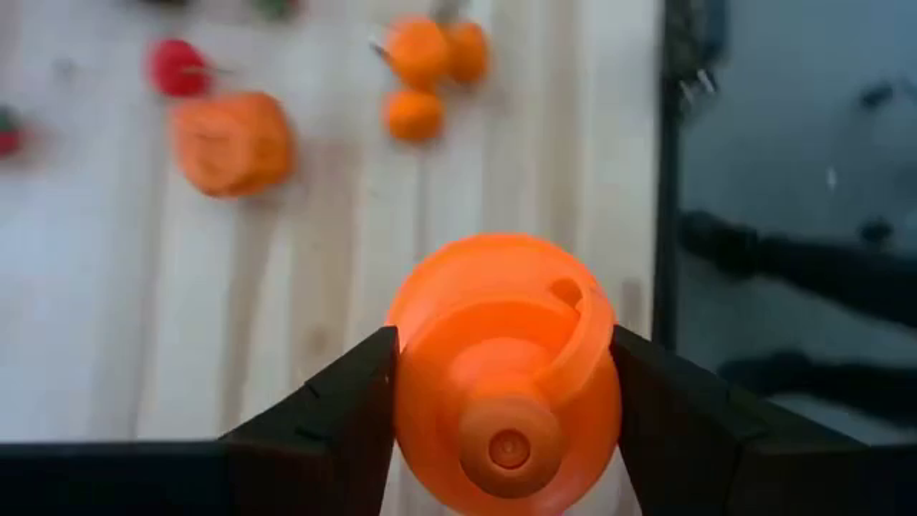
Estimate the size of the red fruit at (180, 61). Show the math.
Physical size: about 3.7 cm
Edge pixels: (180, 40), (180, 96)
Apparent size = 96 - 40 = 56 px
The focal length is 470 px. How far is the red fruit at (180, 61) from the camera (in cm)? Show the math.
Depth = focal length * physical size / apparent size = 470 * 3.7 / 56 = 31.1 cm
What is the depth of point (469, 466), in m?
0.077
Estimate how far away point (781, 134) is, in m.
0.743
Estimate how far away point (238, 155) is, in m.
0.280
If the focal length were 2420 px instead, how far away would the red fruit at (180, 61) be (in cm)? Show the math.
Depth = focal length * physical size / apparent size = 2420 * 3.7 / 56 = 159.9 cm
